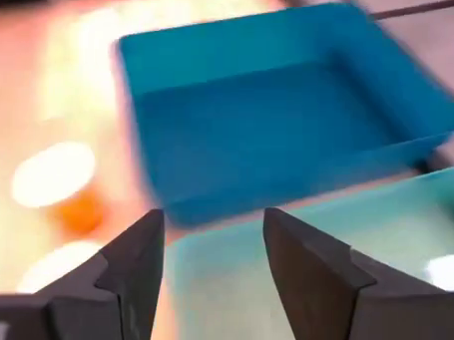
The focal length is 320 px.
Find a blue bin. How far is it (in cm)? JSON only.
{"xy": [290, 101], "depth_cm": 30.9}
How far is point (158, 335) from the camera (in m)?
0.212
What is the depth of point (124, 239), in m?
0.079
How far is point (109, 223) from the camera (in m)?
0.252
